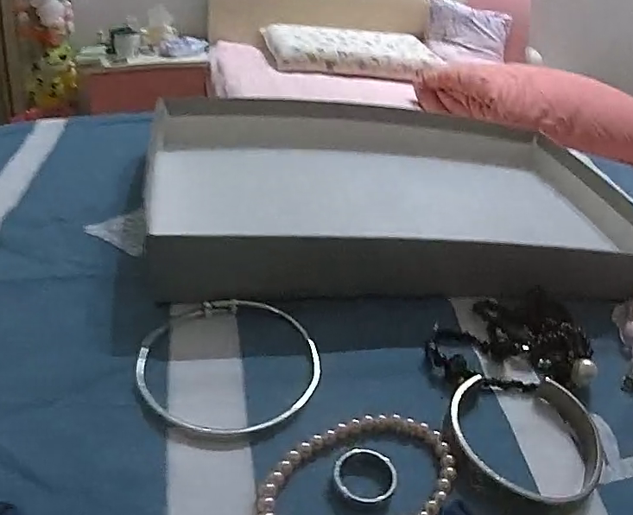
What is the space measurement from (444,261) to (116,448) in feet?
0.53

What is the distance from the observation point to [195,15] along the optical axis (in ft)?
6.85

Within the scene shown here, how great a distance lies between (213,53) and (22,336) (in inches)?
77.50

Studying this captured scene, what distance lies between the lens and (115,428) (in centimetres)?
16.6

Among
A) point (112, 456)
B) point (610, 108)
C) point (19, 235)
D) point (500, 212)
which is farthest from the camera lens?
point (610, 108)

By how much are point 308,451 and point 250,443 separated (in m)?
0.02

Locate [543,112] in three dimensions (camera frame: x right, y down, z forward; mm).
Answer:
(591, -394, 1259)

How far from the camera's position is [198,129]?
38.0cm

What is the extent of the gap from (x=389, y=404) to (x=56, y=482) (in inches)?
4.83

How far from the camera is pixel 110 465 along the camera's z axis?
0.502 ft

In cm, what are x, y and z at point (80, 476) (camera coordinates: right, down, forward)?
(-7.5, 6.9, 14.7)

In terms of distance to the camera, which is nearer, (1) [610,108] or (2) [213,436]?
(2) [213,436]

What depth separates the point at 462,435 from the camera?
0.18 metres

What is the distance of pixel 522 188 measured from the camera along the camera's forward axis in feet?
1.33

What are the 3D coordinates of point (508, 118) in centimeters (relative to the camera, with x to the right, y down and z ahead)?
(48.2, -36.0, 124.4)

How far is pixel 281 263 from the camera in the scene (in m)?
0.22

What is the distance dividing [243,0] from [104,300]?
2138mm

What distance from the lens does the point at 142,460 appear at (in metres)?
0.16

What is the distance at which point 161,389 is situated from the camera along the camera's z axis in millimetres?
184

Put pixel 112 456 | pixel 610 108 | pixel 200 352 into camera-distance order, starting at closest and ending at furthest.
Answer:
pixel 112 456 → pixel 200 352 → pixel 610 108

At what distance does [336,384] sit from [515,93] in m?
1.28

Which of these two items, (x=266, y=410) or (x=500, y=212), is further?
(x=500, y=212)

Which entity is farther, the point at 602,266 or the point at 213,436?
the point at 602,266
